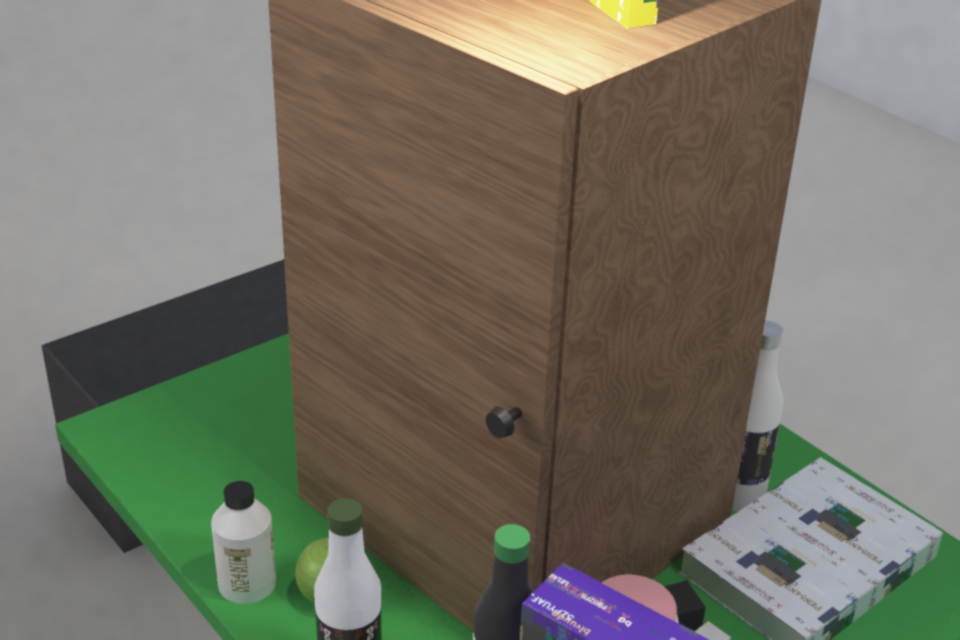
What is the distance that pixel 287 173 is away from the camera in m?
1.279

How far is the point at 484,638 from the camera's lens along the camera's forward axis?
118.1 centimetres

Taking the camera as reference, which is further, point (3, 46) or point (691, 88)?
point (3, 46)

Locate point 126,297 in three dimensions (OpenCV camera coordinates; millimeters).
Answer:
(-924, -59, 3513)

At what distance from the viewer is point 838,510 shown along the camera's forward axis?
4.840 feet

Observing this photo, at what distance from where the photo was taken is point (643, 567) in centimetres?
139.9

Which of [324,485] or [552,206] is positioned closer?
[552,206]

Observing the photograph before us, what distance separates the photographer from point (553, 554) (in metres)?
1.245

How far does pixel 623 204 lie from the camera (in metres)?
1.083

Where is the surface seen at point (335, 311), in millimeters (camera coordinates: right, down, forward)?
(-141, -8, 1312)

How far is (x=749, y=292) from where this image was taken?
1.310m

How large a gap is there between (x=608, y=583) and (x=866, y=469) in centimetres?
188.2

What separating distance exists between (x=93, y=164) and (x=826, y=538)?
318.6cm

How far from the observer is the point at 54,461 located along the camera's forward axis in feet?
9.710

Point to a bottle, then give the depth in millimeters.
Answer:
[243, 545], 1339 millimeters

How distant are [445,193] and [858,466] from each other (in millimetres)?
2143

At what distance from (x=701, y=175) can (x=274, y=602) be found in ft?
2.044

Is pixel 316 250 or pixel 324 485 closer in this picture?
pixel 316 250
